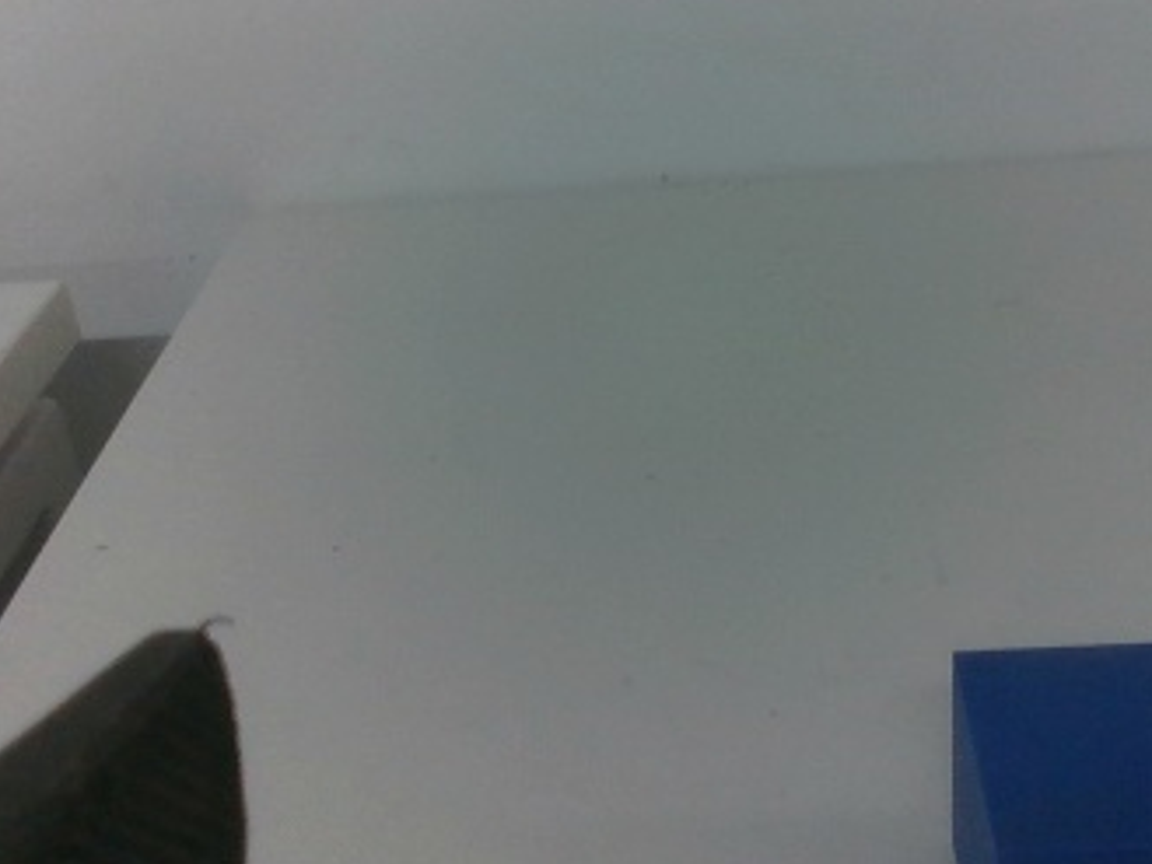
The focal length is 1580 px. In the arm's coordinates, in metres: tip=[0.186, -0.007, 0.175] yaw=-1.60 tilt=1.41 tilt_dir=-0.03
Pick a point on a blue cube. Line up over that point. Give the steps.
Blue cube: pixel (1087, 788)
Going straight down, the gripper lands: below the picture
Error right in the picture: about 0.063 m
Error up in the picture: about 0.109 m
Picture right, in the arm's axes = (cos(yaw), sin(yaw)) = (cos(-1.60), sin(-1.60)) = (-0.029, -1.000)
Picture up, in the arm's axes = (-sin(yaw), cos(yaw)) = (1.000, -0.029)
Move = error right * picture right + error up * picture up = 0.063 * (-0.029, -1.000) + 0.109 * (1.000, -0.029) = (0.107, -0.066) m
New position = tip + move = (0.186, -0.007) + (0.107, -0.066) = (0.293, -0.073) m
Length of the move = sqrt(0.107^2 + (-0.066)^2) = 0.126 m
Lined up to begin with (within 0.02 m)? 0.126 >= 0.02, so no
